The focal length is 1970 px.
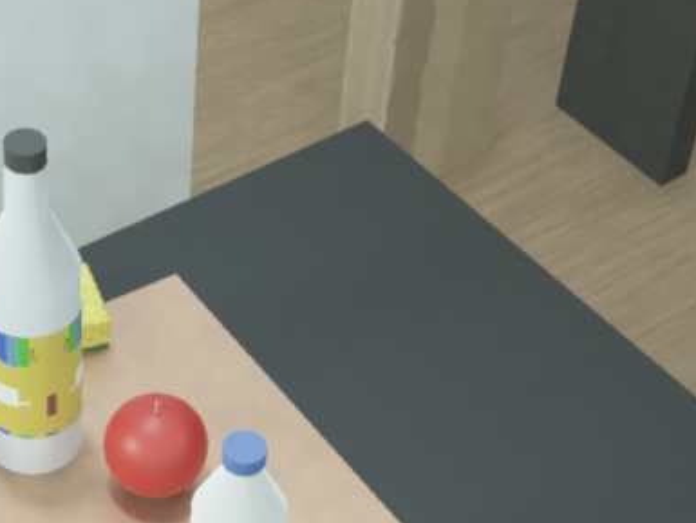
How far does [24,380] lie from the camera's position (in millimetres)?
1449

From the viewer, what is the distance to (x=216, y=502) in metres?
1.301

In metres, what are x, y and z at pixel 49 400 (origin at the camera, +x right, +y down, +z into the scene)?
(-0.223, 0.104, 1.470)

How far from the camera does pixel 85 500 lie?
1.506m

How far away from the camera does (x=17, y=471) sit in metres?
1.520

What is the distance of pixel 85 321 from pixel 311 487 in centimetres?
23.3

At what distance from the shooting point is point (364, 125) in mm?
1872

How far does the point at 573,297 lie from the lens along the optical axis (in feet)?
5.654

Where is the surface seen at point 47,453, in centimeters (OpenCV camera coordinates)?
(-23.1, 14.7, 150.8)

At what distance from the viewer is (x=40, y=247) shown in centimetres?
138.4

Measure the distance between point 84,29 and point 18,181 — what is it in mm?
655

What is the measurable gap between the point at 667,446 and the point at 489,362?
0.537ft

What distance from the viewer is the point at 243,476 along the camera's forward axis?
128.3cm

